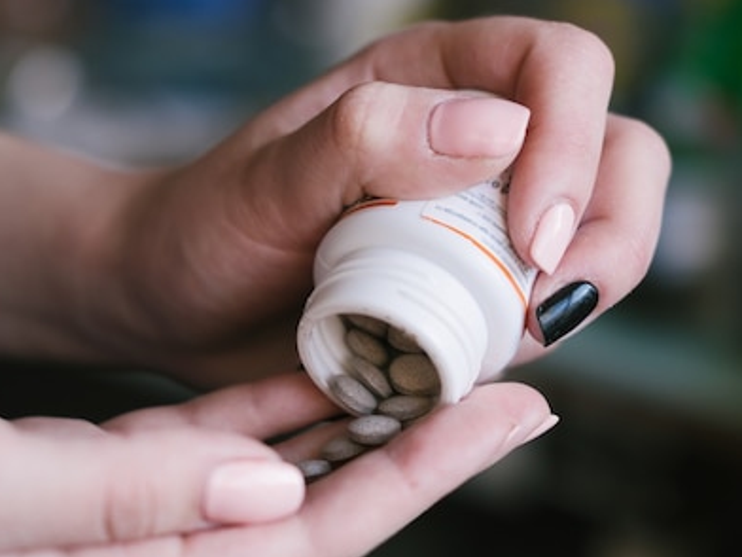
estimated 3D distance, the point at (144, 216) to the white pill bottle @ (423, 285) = 10.0 cm
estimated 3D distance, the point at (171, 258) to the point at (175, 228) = 0.7 cm
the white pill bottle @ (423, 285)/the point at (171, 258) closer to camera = The white pill bottle @ (423, 285)
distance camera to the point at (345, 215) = 40.2 cm
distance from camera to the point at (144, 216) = 45.7 cm
